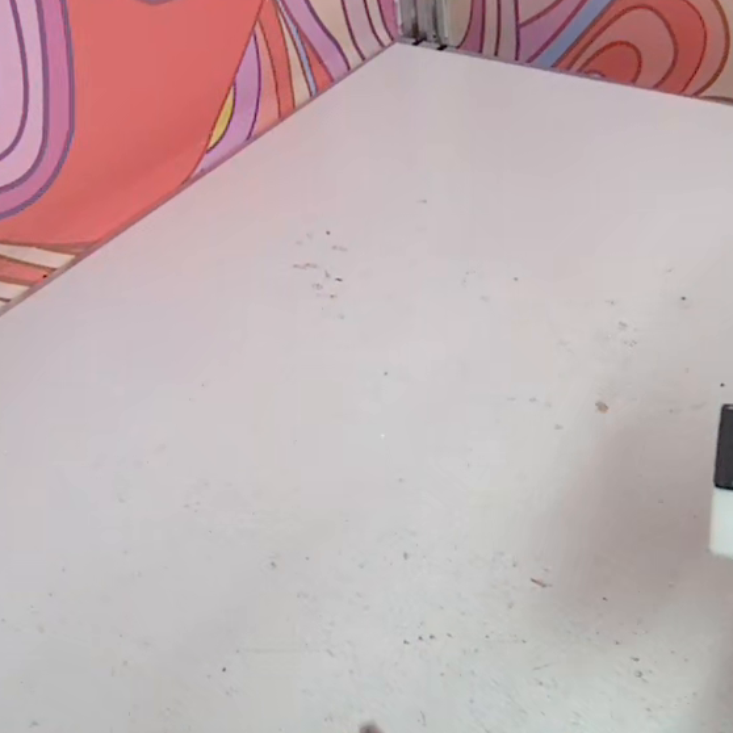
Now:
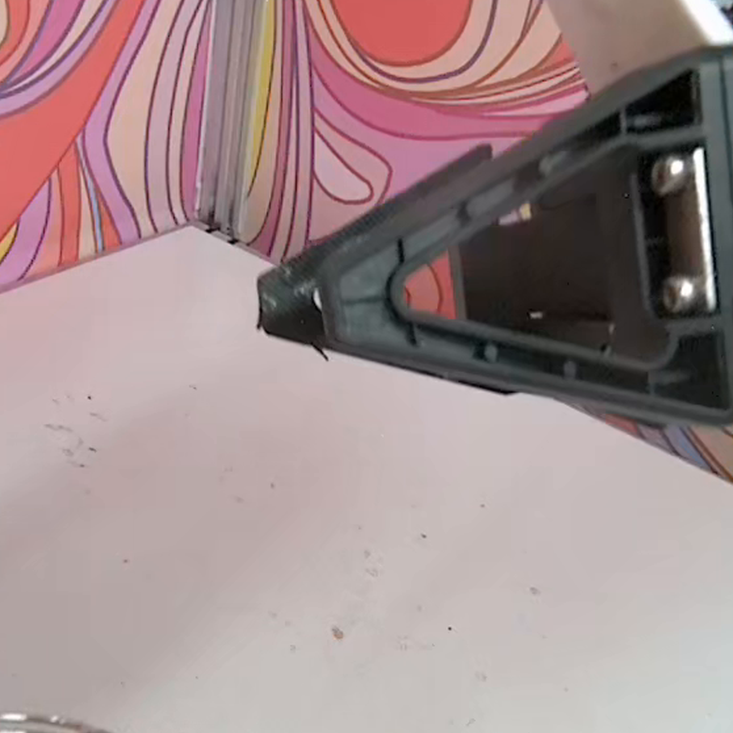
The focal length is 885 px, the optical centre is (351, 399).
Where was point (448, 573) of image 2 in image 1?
[715, 331]
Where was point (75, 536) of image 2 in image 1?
[337, 359]
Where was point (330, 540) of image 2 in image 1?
[583, 320]
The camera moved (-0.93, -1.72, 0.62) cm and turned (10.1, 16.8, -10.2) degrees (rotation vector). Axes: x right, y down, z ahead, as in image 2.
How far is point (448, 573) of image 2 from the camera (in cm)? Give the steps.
Same point in image 1: (715, 331)
Lens distortion: small, but non-square pixels can throw off triangulation
Depth by eye ~ 51.3 cm
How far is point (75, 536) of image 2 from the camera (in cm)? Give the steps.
Same point in image 1: (337, 359)
Lens distortion: small, but non-square pixels can throw off triangulation
Depth by eye ~ 48.7 cm
